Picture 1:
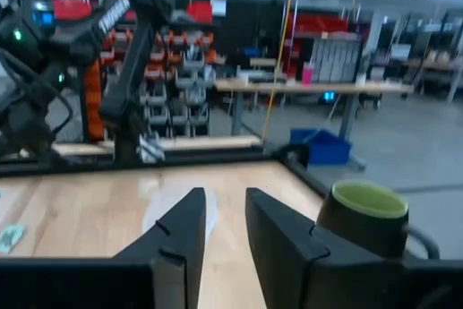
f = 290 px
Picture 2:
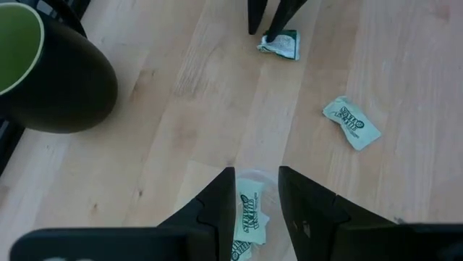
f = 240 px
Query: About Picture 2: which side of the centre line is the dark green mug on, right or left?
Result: left
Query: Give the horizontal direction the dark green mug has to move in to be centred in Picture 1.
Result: left
